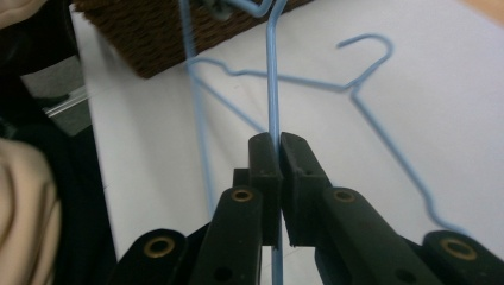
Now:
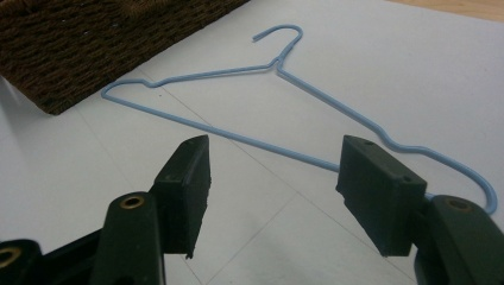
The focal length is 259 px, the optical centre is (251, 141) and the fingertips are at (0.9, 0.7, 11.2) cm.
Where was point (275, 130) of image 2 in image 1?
[332, 161]
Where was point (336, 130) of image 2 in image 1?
[387, 180]
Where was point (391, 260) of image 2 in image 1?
out of view
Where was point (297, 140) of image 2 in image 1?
[349, 179]
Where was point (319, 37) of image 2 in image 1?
[407, 63]
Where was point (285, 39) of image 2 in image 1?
[371, 57]
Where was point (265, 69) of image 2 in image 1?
[340, 89]
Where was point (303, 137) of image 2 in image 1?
[355, 177]
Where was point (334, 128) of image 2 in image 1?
[386, 178]
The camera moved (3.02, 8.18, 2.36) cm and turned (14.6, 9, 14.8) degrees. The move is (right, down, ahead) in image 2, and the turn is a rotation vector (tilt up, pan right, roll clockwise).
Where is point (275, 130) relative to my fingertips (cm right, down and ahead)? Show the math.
Same point in image 1: (332, 161)
Lens distortion: small
Corrected for the turn = (332, 161) rotated by (-14.6, -9, -14.8) degrees = (303, 211)
Parallax in y = 211 - 130 = 81 px
Pixels from centre = 211 - 141 = 70 px
Depth = (focal length × move down - pixels from centre × move ahead) / parallax = (259 × 8.18 - 70 × 2.36) / 81 = (2118.62 - 165.2) / 81 = 1953.42 / 81 = 24.1 cm
Right of the camera = (x - centre x) × depth / focal length = (275 - 251) × 24.1 / 259 = 2.2 cm
Down from the camera = (y - centre y) × depth / focal length = (130 - 141) × 24.1 / 259 = -1.0 cm
Offset = (right, down, depth) - fingertips = (2.2, -1.0, 24.1) - (0.9, 0.7, 11.2) = (1.3, -1.7, 12.9) cm
If I closed now, would that point be between the fingertips? no
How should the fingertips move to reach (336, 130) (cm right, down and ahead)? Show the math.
Same point in image 1: (387, 180)
Lens distortion: small
Corrected for the turn = (387, 180) rotated by (-14.6, -9, -14.8) degrees = (358, 214)
Parallax in y = 214 - 130 = 84 px
Pixels from centre = 214 - 141 = 73 px
Depth = (focal length × move down - pixels from centre × move ahead) / parallax = (259 × 8.18 - 73 × 2.36) / 84 = (2118.62 - 172.28) / 84 = 1946.34 / 84 = 23.2 cm
Right of the camera = (x - centre x) × depth / focal length = (336 - 251) × 23.2 / 259 = 7.6 cm
Down from the camera = (y - centre y) × depth / focal length = (130 - 141) × 23.2 / 259 = -1.0 cm
Offset = (right, down, depth) - fingertips = (7.6, -1.0, 23.2) - (0.9, 0.7, 11.2) = (6.7, -1.7, 12.0) cm
If I closed now, would that point be between the fingertips? no
